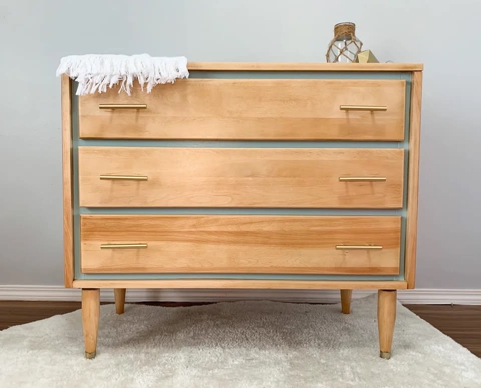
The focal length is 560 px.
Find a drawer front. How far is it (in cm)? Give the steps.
Position in the image: (241, 176)
Opposite edges: (78, 176), (402, 179)
Apparent span = sqrt((402 - 78)**2 + (179 - 176)**2) = 324 px
Real span ~ 84.5 cm
Depth = focal length * real span / apparent span = 560 * 84.5 / 324 = 146.0 cm
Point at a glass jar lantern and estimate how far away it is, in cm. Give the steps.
Position in the image: (343, 44)
Opposite edges: (338, 61), (350, 23)
Apparent span = sqrt((350 - 338)**2 + (61 - 23)**2) = 40 px
Real span ~ 12.7 cm
Depth = focal length * real span / apparent span = 560 * 12.7 / 40 = 177.8 cm
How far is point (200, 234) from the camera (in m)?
1.483
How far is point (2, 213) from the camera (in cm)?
207.2
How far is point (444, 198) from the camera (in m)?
2.060
